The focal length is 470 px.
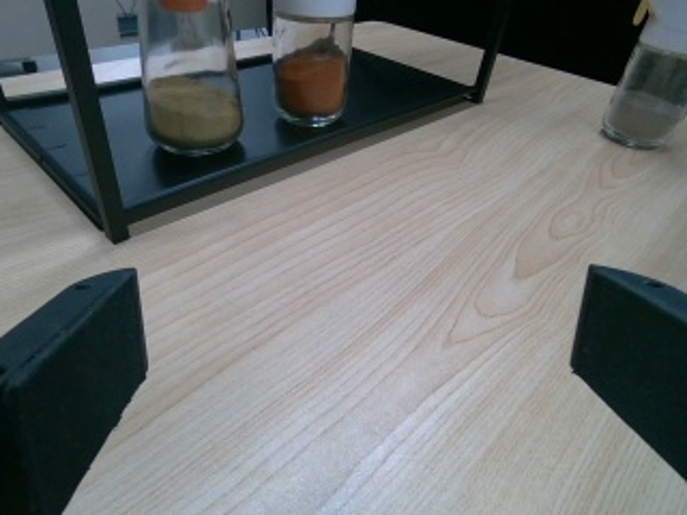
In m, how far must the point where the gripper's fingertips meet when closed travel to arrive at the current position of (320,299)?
0.148

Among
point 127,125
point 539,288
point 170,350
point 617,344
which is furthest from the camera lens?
point 127,125

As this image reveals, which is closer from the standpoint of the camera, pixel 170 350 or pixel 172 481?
pixel 172 481

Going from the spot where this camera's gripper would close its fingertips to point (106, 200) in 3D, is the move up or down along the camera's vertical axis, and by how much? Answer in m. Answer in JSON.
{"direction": "up", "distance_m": 0.041}

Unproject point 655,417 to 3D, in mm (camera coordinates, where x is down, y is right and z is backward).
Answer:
(28, 54, -84)

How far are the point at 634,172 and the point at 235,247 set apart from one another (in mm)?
364

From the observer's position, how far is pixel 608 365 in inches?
3.68

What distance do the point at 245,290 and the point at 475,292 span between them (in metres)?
0.133

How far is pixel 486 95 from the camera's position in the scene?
0.571m

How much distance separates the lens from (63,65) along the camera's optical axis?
0.207m

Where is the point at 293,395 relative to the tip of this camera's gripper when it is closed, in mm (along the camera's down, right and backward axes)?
(54, -24, -93)

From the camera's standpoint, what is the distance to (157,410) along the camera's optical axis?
0.628 feet

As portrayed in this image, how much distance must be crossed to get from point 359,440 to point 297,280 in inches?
4.12

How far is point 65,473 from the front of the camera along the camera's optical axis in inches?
2.56

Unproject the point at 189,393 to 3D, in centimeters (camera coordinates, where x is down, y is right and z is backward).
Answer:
(6.0, -6.8, -20.1)

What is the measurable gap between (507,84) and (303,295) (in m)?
0.488

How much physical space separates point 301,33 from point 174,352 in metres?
0.270

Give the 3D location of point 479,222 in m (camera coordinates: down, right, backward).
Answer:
(-0.025, 0.097, -0.343)

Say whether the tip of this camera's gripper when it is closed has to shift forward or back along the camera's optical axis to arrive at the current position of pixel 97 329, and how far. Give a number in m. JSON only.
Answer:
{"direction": "back", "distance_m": 0.040}

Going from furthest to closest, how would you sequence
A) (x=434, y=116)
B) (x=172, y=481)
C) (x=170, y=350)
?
(x=434, y=116), (x=170, y=350), (x=172, y=481)

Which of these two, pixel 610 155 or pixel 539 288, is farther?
pixel 610 155

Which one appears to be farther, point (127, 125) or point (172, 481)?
point (127, 125)

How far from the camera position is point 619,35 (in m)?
0.774

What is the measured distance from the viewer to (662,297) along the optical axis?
0.085 meters

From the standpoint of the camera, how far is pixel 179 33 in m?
0.293

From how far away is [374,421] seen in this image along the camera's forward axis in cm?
20.2

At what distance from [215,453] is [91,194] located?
0.201 m
